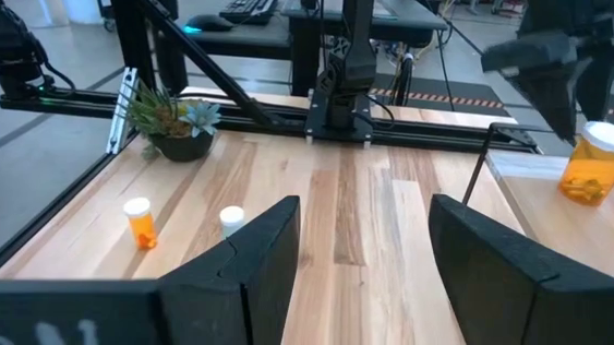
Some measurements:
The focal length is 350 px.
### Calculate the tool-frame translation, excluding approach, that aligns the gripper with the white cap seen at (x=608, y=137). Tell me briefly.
It's 225 mm right and 39 mm down.

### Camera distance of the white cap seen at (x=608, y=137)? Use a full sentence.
The camera is 301 mm from the white cap seen at (x=608, y=137).

